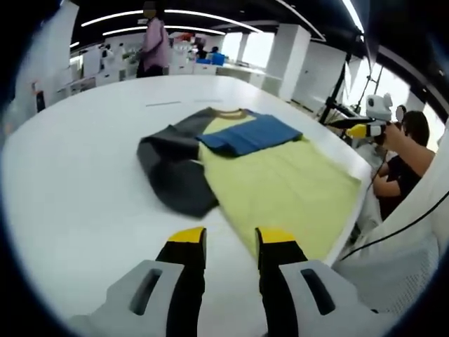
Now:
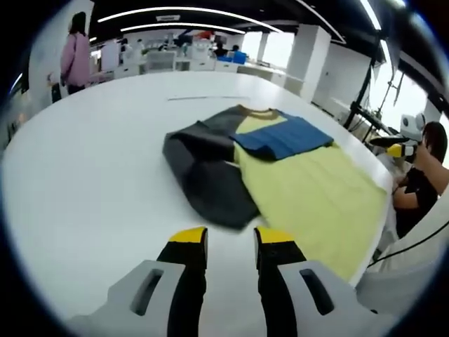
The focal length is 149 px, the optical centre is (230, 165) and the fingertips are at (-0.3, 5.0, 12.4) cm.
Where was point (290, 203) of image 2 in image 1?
[250, 195]
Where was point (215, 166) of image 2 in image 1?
[180, 164]
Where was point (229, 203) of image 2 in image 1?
[191, 195]
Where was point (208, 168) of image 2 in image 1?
[174, 167]
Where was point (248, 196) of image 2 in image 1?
[208, 189]
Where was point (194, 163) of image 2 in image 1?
[161, 163]
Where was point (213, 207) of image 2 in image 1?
[178, 199]
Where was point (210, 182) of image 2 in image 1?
[175, 179]
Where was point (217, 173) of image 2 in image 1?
[182, 170]
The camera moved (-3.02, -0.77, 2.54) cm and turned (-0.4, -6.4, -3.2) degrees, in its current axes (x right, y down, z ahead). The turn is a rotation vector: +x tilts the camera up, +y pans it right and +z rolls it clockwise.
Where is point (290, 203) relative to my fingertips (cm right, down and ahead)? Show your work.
Same point in image 1: (250, 195)
Lens distortion: too large to triangulate
Estimated depth ≈ 18.5 cm
Right of the camera ≈ 8.1 cm
Down from the camera ≈ 5.2 cm
Offset = (right, down, depth) − fingertips = (8.1, 5.2, 18.5) − (-0.3, 5.0, 12.4) = (8.4, 0.2, 6.1) cm
Would closing now pinch that exact spot? no
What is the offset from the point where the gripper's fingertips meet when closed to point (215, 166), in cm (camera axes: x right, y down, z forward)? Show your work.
Same point in image 1: (180, 164)
Lens distortion: too large to triangulate
Estimated depth ≈ 20.6 cm
Right of the camera = (x − centre x) × depth / focal length = (215 − 230) × 20.6 / 149 = -2.1 cm
Down from the camera = (y − centre y) × depth / focal length = (166 − 165) × 20.6 / 149 = 0.1 cm
Offset = (right, down, depth) − fingertips = (-2.1, 0.1, 20.6) − (-0.3, 5.0, 12.4) = (-1.8, -4.9, 8.2) cm
Would closing now pinch that exact spot? no
